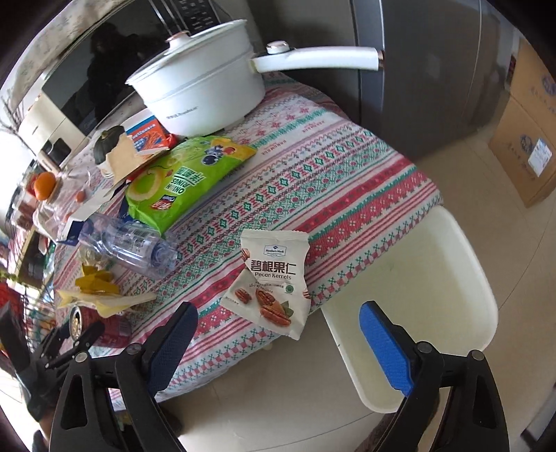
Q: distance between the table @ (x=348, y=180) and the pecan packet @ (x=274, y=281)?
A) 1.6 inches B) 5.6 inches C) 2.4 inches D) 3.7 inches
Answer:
B
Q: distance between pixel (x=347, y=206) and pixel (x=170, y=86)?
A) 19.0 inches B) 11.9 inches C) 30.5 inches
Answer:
B
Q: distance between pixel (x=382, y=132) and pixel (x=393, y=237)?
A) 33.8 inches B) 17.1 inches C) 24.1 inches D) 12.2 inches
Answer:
D
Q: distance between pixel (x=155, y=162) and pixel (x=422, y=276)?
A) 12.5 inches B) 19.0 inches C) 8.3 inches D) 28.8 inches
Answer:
B
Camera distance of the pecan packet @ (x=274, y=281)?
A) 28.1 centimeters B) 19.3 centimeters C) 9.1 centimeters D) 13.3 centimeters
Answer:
B
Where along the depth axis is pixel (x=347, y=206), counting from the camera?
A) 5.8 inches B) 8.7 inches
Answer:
B
